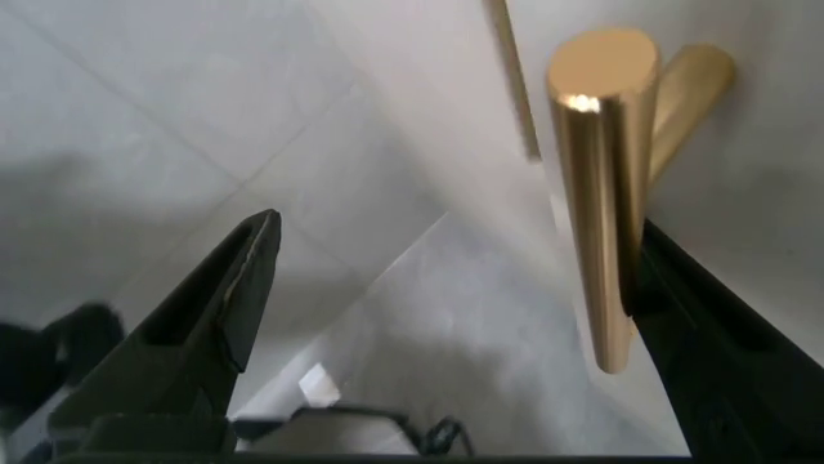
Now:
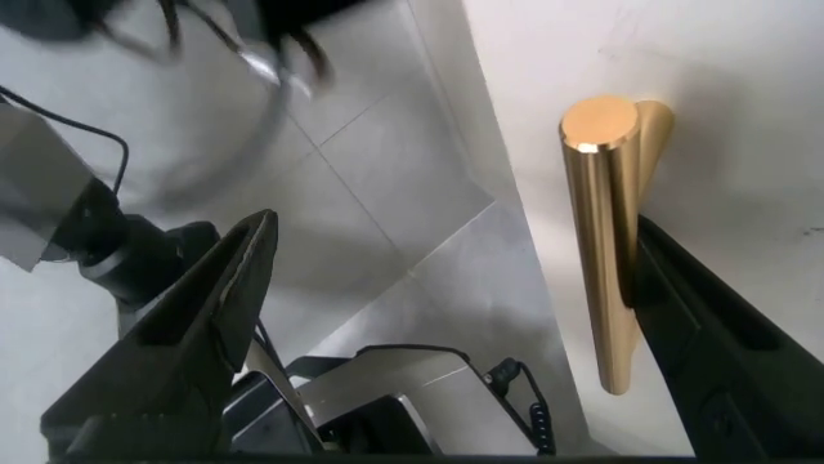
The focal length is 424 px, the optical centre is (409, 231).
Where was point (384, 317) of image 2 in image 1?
[345, 337]
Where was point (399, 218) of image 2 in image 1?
[349, 240]
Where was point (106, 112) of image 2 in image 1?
out of view
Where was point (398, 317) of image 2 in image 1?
[359, 336]
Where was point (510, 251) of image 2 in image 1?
[470, 263]
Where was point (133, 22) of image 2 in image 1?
out of view
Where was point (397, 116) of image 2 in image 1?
[328, 142]
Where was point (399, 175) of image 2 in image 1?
[342, 199]
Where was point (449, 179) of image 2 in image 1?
[399, 196]
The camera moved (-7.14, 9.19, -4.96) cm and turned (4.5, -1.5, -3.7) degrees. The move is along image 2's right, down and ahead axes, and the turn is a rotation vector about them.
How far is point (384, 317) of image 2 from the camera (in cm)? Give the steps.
Match in image 1: (345, 337)
Lens distortion: small
Without the rotation = (345, 337) rotated by (-4.5, 1.5, 3.7) degrees = (347, 369)
Parallax in y = 369 - 317 = 52 px
Pixels from centre = 369 - 231 = 138 px
Depth = (focal length * move down - pixels from centre * move ahead) / parallax = (424 * 9.19 - 138 * (-4.96)) / 52 = (3896.56 - (-684.48)) / 52 = 4581.04 / 52 = 88.1 cm
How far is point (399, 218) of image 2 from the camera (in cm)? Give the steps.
Match in image 1: (349, 240)
Lens distortion: small
Without the rotation = (349, 240) rotated by (-4.5, 1.5, 3.7) degrees = (359, 270)
Parallax in y = 270 - 218 = 52 px
Pixels from centre = 270 - 231 = 39 px
Depth = (focal length * move down - pixels from centre * move ahead) / parallax = (424 * 9.19 - 39 * (-4.96)) / 52 = (3896.56 - (-193.44)) / 52 = 4090 / 52 = 78.7 cm
